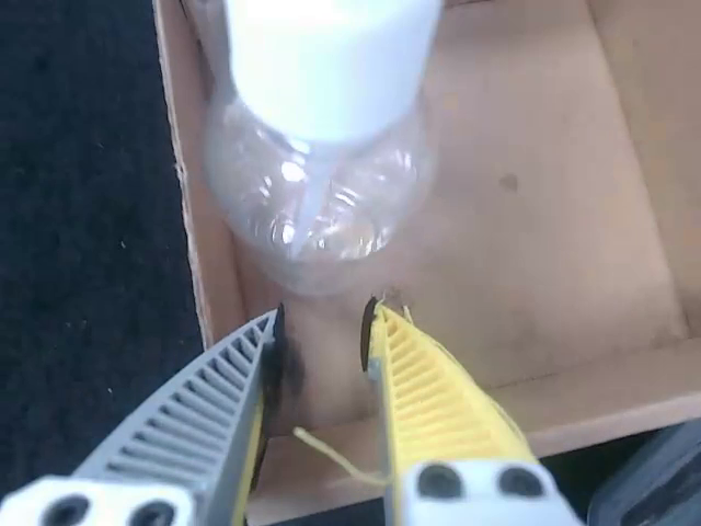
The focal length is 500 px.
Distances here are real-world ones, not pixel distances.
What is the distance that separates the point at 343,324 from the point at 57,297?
95mm

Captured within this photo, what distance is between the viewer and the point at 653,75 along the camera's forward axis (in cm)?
16.9

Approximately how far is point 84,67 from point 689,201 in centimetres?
21.3

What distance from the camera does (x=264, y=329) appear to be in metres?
0.123

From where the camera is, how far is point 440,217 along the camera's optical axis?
6.97 inches

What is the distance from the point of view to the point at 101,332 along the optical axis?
0.164 meters

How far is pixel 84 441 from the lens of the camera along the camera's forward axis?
6.21 inches

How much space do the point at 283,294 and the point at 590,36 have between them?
0.501 feet

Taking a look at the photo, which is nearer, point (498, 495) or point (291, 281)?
point (498, 495)

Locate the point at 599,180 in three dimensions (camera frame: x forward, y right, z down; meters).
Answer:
(0.182, 0.095, -0.028)

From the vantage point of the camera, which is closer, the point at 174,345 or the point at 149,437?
the point at 149,437

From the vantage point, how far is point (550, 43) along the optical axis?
0.627 ft

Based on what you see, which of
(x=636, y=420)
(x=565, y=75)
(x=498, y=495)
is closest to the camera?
(x=498, y=495)

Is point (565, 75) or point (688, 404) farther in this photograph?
point (565, 75)

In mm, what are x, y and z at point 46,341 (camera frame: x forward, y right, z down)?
(162, -94, 28)

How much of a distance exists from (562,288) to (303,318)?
0.090 m

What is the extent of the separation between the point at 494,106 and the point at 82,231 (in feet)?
0.501

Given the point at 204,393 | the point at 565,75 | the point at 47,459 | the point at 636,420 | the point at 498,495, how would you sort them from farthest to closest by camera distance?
1. the point at 565,75
2. the point at 47,459
3. the point at 636,420
4. the point at 204,393
5. the point at 498,495

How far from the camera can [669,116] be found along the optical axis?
0.167 m

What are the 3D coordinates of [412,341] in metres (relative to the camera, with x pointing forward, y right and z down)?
(0.117, 0.018, 0.020)

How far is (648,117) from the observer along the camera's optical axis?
175 millimetres

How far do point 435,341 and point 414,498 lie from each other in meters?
0.097

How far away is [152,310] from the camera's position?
0.166 meters
